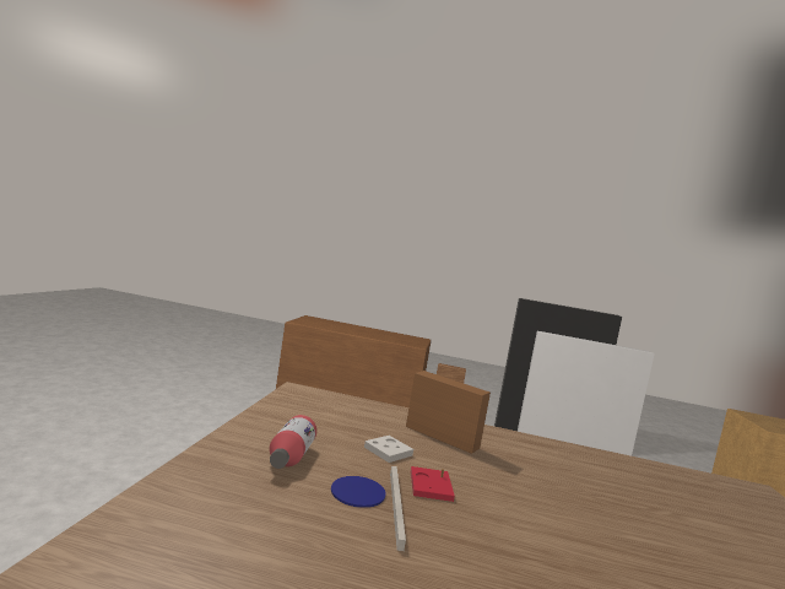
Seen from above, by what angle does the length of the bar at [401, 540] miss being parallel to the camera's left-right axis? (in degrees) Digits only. 87
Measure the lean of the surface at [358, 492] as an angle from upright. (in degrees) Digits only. 90
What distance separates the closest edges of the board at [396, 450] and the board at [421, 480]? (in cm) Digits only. 4.5
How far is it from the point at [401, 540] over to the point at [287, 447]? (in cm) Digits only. 26.1
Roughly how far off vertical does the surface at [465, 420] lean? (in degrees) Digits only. 0
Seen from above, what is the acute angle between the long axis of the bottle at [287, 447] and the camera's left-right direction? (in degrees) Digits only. 84
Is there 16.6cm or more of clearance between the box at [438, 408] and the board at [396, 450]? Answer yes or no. no
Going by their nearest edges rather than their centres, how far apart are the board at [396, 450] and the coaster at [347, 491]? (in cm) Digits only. 8.9
